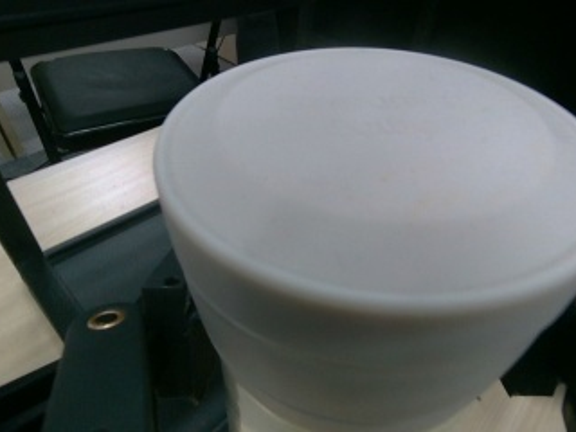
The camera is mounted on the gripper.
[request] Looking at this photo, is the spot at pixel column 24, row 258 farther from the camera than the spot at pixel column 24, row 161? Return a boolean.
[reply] false
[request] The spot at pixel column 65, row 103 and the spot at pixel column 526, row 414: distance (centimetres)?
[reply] 102.9 cm
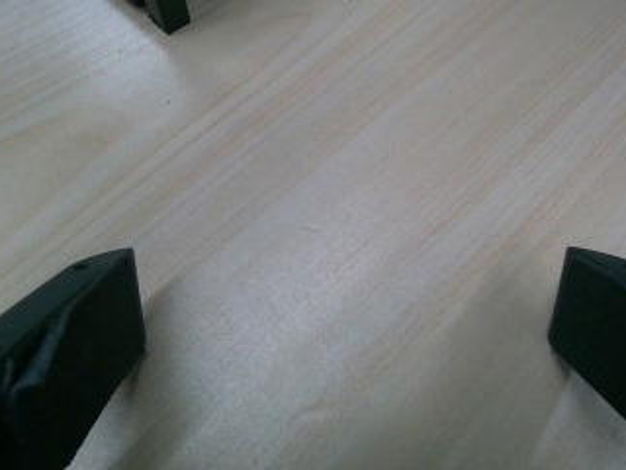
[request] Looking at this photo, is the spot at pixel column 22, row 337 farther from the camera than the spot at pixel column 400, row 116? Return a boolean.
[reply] false
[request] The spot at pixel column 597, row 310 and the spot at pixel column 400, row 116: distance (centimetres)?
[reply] 10.1 cm
